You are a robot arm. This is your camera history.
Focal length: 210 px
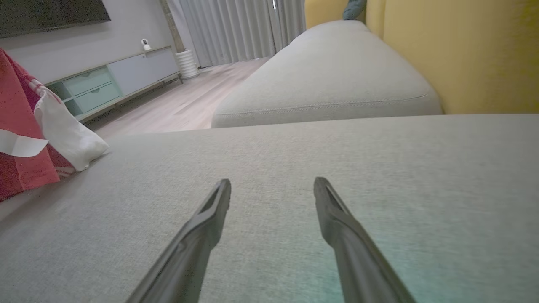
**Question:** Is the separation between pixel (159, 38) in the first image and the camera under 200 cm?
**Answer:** no

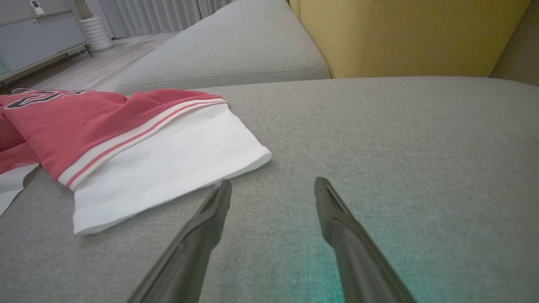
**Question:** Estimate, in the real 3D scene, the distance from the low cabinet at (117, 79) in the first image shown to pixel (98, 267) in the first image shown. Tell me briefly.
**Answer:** Best guess: 257.2 cm.

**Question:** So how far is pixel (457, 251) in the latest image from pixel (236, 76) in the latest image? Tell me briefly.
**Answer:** 47.8 cm

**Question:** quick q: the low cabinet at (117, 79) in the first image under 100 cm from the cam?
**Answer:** no

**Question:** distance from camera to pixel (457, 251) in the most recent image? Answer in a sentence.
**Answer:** That's 10.4 cm.

